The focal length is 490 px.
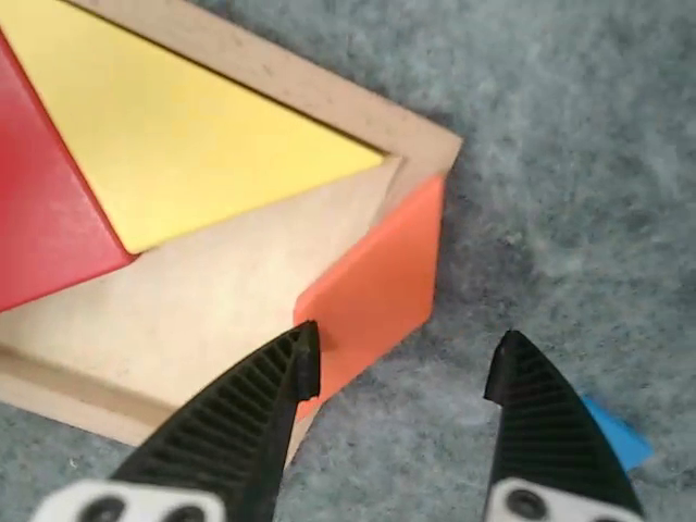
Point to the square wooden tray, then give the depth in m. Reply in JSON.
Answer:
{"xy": [216, 294], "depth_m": 0.139}

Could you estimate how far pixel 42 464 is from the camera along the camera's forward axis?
0.165 meters

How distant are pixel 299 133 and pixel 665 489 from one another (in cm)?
17.1

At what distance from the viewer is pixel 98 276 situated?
131mm

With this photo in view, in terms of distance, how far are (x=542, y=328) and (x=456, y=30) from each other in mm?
86

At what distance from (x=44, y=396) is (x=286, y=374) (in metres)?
0.091

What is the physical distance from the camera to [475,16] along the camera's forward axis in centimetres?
11.3

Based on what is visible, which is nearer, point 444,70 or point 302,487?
point 444,70

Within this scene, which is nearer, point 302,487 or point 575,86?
point 575,86

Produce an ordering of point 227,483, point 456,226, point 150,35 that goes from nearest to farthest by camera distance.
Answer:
point 227,483 < point 150,35 < point 456,226

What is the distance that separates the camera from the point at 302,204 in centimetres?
12.8

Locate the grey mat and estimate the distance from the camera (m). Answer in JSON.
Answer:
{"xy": [576, 162], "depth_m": 0.126}

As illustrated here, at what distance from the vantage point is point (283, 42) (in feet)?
0.379

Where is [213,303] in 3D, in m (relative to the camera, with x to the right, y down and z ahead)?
(-0.041, 0.012, 0.140)

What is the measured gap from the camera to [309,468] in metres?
0.166

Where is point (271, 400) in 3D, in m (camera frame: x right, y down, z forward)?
(-0.017, 0.028, 0.098)

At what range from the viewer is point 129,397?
15.3 centimetres

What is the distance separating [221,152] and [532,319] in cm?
9.8

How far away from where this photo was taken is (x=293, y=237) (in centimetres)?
13.2
